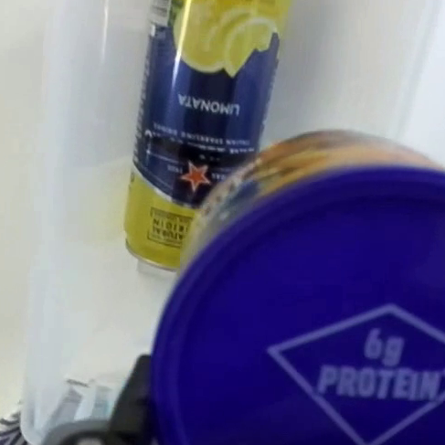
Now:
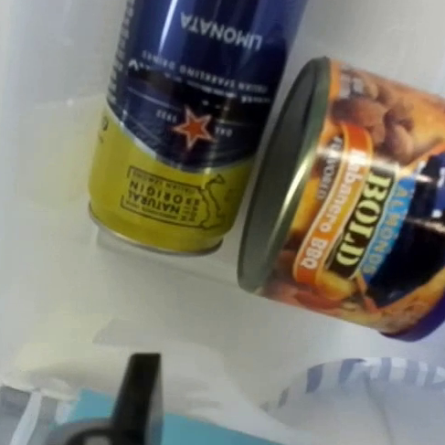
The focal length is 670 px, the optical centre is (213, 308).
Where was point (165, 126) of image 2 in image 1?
[175, 176]
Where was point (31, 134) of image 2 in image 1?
[81, 189]
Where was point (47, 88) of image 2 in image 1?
[90, 153]
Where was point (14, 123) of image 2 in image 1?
[67, 182]
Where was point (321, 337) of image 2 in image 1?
hidden
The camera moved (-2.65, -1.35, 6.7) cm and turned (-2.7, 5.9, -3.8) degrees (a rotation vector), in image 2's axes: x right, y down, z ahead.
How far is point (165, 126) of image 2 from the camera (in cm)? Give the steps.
In image 1: (175, 176)
Lens distortion: small
Corrected for the turn = (175, 176) rotated by (2.7, -5.9, 3.8) degrees = (115, 137)
Disparity in x = 115 - 165 = -50 px
Pixels from centre = 115 - 213 = -98 px
Depth = (focal length · move right - pixels from centre · move ahead) / disparity = (670 · (-2.65) - (-98) · 6.7) / (-50) = (-1775.5 - (-656.6)) / (-50) = -1118.9 / (-50) = 22.4 cm
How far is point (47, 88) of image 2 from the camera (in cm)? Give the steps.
In image 1: (90, 153)
Lens distortion: small
Corrected for the turn = (90, 153) rotated by (2.7, -5.9, 3.8) degrees = (27, 105)
Disparity in x = 27 - 47 = -20 px
Pixels from centre = 27 - 213 = -186 px
Depth = (focal length · move right - pixels from centre · move ahead) / disparity = (670 · (-2.65) - (-186) · 6.7) / (-20) = (-1775.5 - (-1246.2)) / (-20) = -529.3 / (-20) = 26.5 cm
